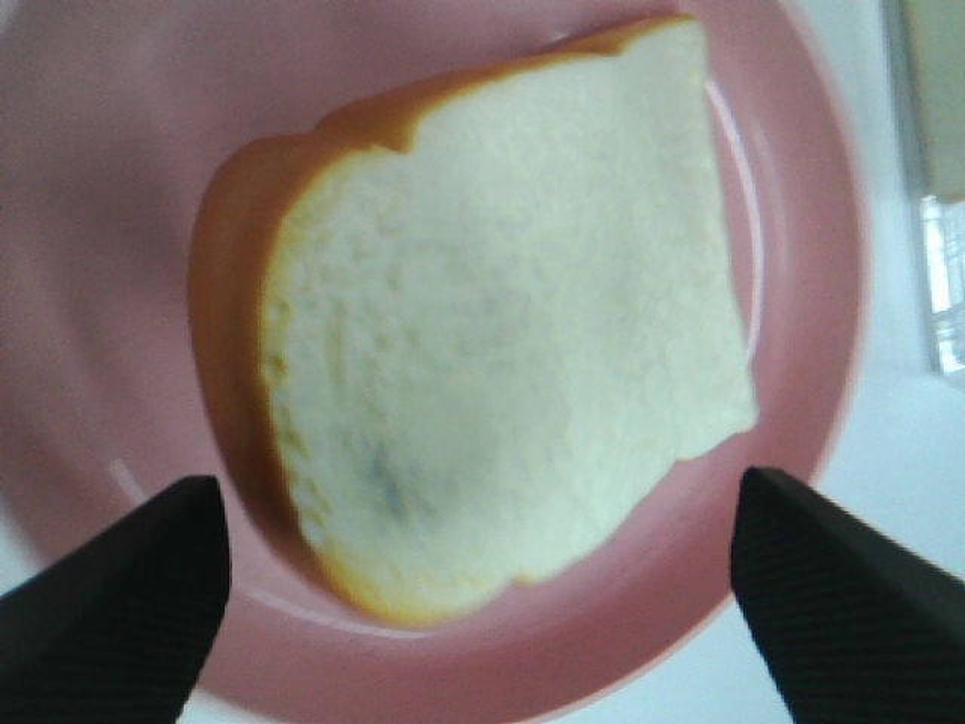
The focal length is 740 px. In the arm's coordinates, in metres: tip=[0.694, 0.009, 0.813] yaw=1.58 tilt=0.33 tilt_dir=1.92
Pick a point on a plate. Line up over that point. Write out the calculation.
Plate: at (128, 97)
Going straight down, the gripper lands at: (389, 390)
Gap right in the image ≈ -0.052 m
Gap up in the image ≈ 0.066 m
Image right, in the arm's axes = (cos(yaw), sin(yaw)) = (cos(1.58), sin(1.58)) = (-0.009, 1.000)
Image up, in the arm's axes = (-sin(yaw), cos(yaw)) = (-1.000, -0.009)
Move = gap right × image right + gap up × image up = -0.052 × (-0.009, 1.000) + 0.066 × (-1.000, -0.009) = (-0.066, -0.053) m
New position = tip + move = (0.694, 0.009) + (-0.066, -0.053) = (0.628, -0.044) m
Length of the move = √((-0.066)² + (-0.053)²) = 0.085 m
Lined up before the move (within 0.02 m)? 0.085 ≥ 0.02, so no
